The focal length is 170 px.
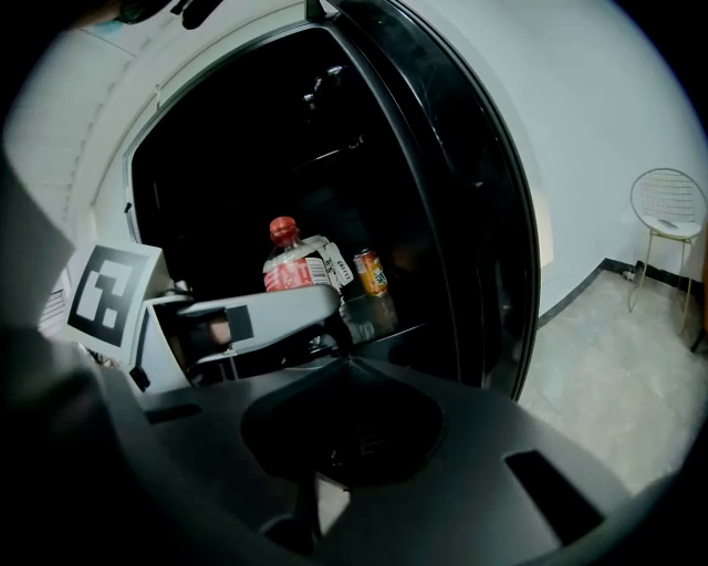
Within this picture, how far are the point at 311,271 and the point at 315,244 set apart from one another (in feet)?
0.77

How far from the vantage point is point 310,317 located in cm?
10.5

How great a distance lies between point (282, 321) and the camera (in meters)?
0.09

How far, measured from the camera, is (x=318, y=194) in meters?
0.39

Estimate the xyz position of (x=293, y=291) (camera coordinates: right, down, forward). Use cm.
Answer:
(-3.8, 0.7, 10.1)

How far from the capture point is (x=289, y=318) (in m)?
0.10

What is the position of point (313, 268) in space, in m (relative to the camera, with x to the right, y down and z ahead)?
(-0.034, -0.010, 0.135)

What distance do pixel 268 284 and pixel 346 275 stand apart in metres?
0.26

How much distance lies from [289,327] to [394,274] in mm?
310

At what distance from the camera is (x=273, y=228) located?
0.16 m

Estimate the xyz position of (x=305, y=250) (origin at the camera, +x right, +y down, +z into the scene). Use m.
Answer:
(-0.046, -0.028, 0.152)

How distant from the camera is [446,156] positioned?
9.0 cm

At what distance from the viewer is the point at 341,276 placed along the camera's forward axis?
0.38 meters

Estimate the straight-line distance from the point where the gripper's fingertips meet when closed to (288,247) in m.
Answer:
0.11

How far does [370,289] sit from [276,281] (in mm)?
295

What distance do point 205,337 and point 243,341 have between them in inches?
0.95

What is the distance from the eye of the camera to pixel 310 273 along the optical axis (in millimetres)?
132

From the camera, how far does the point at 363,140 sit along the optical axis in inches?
6.74

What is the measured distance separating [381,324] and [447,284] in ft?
0.96

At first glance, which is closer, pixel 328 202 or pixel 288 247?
pixel 288 247

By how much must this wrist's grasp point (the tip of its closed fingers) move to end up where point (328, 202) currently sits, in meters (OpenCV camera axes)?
(-0.060, -0.248, 0.291)
